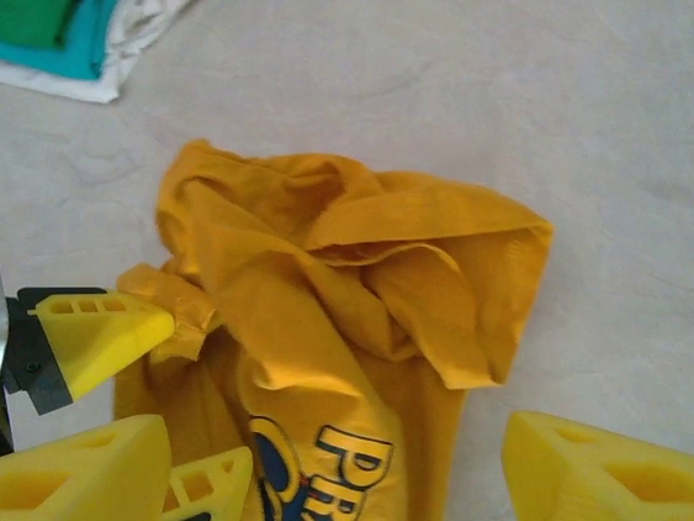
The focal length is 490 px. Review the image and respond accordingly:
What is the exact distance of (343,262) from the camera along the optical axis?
23.5 cm

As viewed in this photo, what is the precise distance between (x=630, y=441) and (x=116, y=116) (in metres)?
0.448

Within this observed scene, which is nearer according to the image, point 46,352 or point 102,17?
point 46,352

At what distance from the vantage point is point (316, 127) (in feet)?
1.154

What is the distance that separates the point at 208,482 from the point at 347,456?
59 millimetres

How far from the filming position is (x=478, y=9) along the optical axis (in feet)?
1.114

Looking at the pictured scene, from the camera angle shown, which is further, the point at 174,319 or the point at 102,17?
the point at 102,17

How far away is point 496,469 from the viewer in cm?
25.8

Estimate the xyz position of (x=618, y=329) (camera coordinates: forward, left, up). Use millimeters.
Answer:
(260, -143, -36)

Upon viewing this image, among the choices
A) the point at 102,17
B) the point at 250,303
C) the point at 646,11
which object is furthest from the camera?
the point at 102,17

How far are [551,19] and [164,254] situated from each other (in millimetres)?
316

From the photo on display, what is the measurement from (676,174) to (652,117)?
3.7 centimetres

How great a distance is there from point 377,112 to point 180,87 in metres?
0.181

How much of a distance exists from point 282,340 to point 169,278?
3.91 inches

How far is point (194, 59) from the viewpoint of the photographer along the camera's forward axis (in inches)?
16.10

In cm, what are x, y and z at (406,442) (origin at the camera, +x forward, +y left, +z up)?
(24.1, -2.9, -9.0)

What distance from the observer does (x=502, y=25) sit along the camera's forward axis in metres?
0.331

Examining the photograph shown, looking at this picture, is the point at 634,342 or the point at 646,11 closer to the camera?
the point at 634,342

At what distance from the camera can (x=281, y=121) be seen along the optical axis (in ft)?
1.191

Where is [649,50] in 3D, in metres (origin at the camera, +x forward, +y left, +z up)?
(0.297, -0.182, 0.127)

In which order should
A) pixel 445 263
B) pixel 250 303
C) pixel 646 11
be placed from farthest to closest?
pixel 646 11 > pixel 445 263 > pixel 250 303

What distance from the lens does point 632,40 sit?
301 mm

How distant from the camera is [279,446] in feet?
0.709
